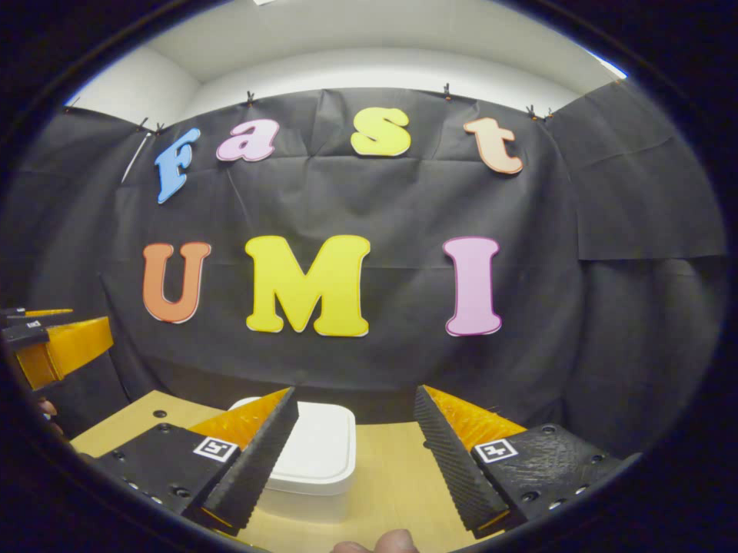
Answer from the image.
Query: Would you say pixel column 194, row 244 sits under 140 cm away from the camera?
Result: Yep
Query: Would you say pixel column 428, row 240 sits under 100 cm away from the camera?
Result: Yep
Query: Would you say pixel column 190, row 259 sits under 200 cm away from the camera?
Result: Yep
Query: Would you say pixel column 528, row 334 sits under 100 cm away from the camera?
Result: Yep
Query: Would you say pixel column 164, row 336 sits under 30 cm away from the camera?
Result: Nope
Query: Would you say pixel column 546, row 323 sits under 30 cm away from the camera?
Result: Nope
